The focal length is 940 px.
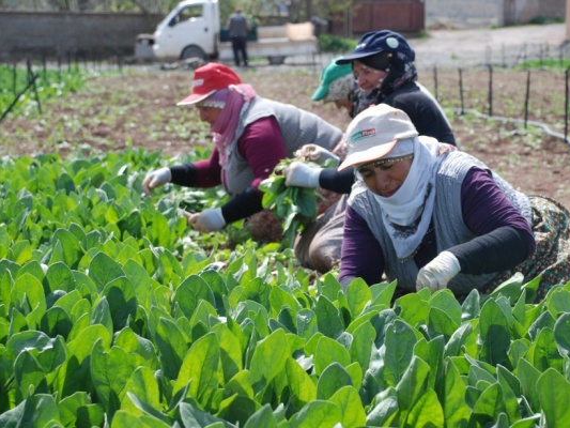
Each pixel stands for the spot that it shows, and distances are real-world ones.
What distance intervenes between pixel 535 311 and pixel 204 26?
25.0 meters

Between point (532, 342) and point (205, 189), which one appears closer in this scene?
point (532, 342)

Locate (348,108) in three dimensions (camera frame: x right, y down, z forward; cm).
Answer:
(35, -59, 528)

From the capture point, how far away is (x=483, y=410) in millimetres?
2181

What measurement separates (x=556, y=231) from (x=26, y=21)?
102 feet

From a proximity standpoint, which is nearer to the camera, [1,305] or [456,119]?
[1,305]

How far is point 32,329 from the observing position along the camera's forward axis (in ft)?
8.85

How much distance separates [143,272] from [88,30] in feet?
102

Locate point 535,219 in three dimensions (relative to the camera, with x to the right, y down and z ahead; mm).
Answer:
(1014, 24, 3823)

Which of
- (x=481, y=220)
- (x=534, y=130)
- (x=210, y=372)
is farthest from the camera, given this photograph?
(x=534, y=130)

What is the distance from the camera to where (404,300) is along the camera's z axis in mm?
2852

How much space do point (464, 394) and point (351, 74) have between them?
3158 mm

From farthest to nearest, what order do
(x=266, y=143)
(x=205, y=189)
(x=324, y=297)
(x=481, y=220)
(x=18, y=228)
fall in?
(x=205, y=189), (x=266, y=143), (x=18, y=228), (x=481, y=220), (x=324, y=297)

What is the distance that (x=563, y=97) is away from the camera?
13.8m

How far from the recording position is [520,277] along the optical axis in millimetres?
3124

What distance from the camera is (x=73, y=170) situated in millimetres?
6148

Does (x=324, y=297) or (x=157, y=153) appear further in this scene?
(x=157, y=153)

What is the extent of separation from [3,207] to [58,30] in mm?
29359

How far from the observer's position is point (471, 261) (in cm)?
327

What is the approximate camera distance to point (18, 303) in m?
2.90

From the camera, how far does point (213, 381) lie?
227cm

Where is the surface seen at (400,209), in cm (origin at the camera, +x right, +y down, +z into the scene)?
(44, -2, 356)

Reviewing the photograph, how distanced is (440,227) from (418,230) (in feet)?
0.27
